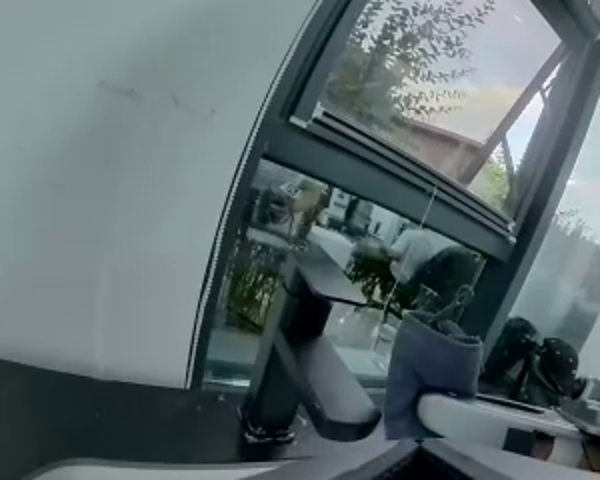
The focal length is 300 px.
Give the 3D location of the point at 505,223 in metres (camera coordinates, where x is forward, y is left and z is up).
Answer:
(0.731, -0.570, 0.069)

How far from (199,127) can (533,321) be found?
4.911 feet

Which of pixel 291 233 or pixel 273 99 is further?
pixel 291 233

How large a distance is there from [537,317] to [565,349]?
0.227 metres

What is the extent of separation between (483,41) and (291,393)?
93.7 centimetres

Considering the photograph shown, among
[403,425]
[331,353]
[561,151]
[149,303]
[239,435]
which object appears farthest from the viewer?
[561,151]

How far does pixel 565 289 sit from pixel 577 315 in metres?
0.298

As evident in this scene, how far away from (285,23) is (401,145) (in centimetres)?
47.2

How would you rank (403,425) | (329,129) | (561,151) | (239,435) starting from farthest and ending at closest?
(561,151) → (329,129) → (239,435) → (403,425)

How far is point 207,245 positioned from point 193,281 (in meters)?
0.040

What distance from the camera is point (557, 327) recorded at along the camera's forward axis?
116.2cm

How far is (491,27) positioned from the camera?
66.2cm

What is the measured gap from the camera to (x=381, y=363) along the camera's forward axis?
3.065 feet

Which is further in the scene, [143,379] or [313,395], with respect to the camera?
[143,379]

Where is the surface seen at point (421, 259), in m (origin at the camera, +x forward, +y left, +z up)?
(0.832, -0.346, -0.050)

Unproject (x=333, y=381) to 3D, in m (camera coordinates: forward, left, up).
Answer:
(0.199, -0.019, -0.098)

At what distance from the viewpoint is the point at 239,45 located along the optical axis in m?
0.283

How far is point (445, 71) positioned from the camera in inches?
26.30

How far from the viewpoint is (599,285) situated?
1.095 metres

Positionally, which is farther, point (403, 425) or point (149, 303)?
point (149, 303)

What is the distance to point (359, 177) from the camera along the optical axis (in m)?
0.626

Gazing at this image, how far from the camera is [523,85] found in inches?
28.24

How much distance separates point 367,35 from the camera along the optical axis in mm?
613
